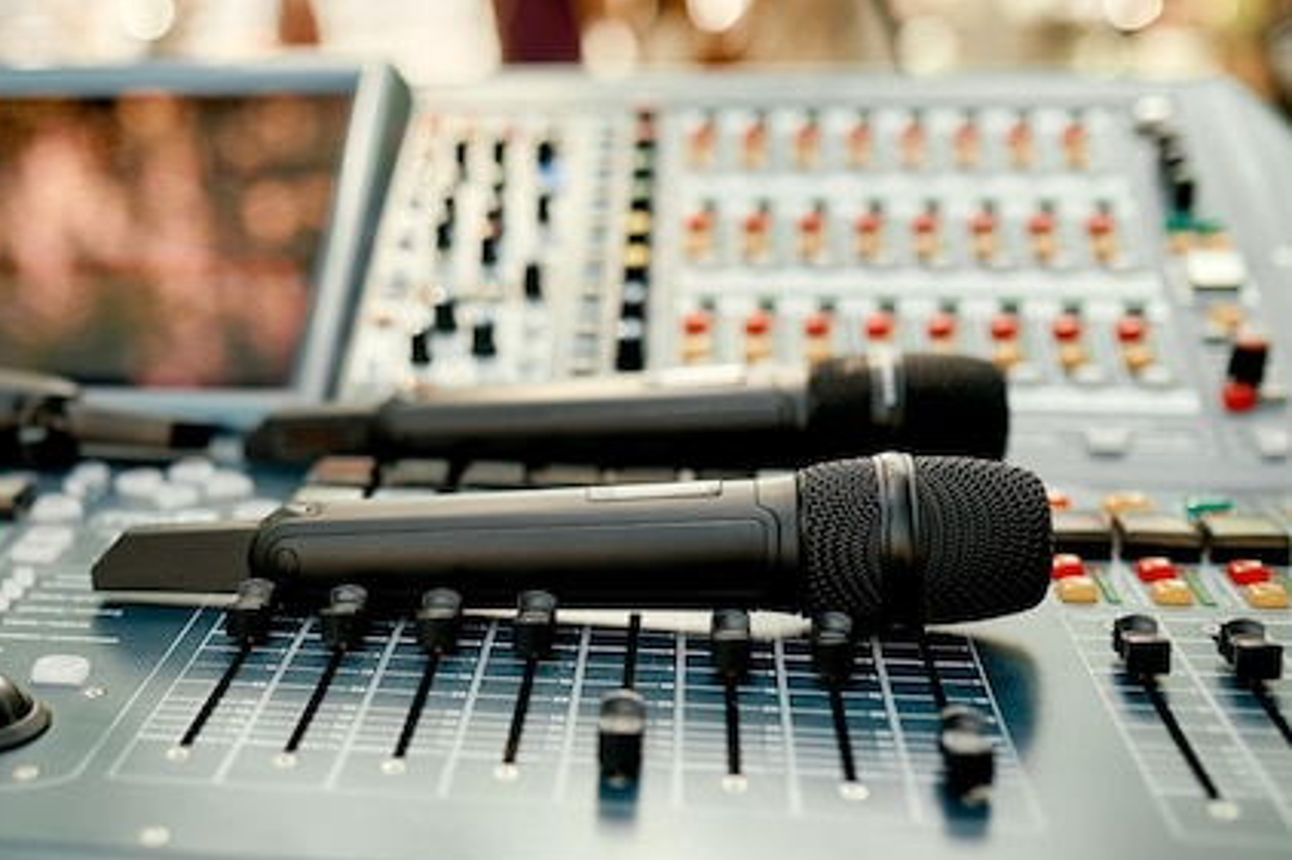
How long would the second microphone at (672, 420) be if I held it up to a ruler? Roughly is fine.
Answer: 254mm
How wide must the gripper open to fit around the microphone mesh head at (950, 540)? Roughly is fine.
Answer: 46mm
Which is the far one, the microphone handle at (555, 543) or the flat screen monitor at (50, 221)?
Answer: the flat screen monitor
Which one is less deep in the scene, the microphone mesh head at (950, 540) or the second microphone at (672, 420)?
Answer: the microphone mesh head
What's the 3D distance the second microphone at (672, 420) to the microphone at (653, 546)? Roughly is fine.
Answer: 147mm
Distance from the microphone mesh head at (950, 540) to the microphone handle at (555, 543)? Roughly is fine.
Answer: 110mm
